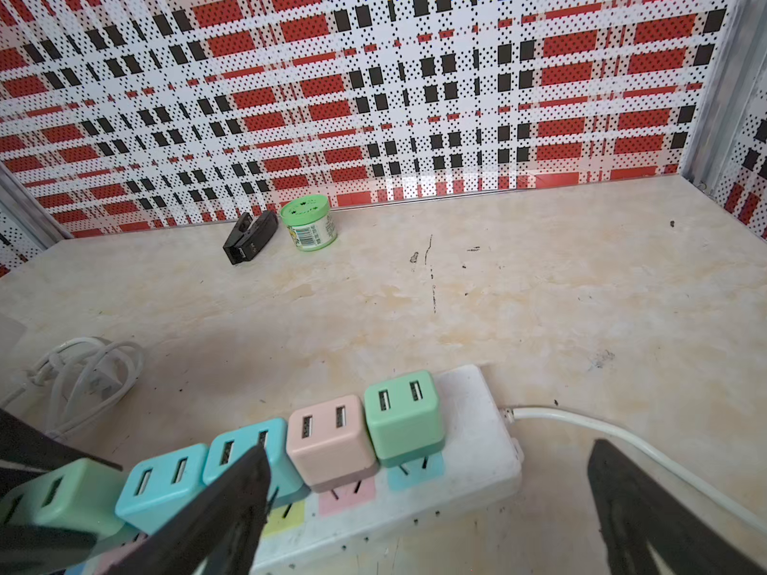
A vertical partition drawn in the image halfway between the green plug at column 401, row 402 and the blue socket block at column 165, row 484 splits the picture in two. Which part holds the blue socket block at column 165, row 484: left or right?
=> Left.
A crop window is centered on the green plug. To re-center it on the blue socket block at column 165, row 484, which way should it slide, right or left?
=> Left.
